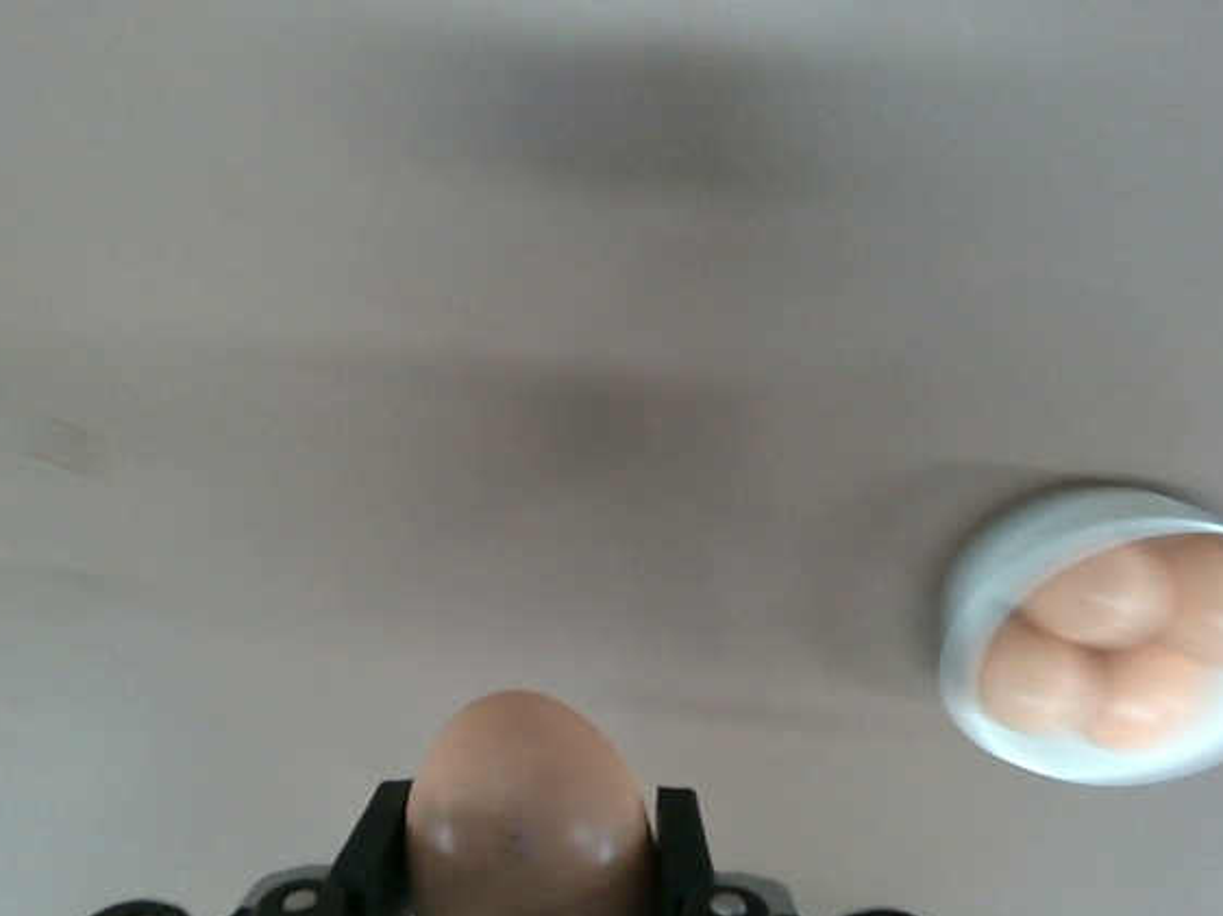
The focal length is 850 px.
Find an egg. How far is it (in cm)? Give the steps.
Pixel: (527, 856)
Edge pixels: (410, 876), (651, 861)
Apparent size = sqrt((651 - 410)^2 + (876 - 861)^2) = 241 px
Real size ≈ 3.8 cm
Distance = focal length * real size / apparent size = 850 * 3.8 / 241 = 13.4 cm
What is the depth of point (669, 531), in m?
0.336
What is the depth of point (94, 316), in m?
0.305
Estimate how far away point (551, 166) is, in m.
0.268
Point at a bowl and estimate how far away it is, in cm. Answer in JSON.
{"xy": [1119, 632], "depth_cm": 28.5}
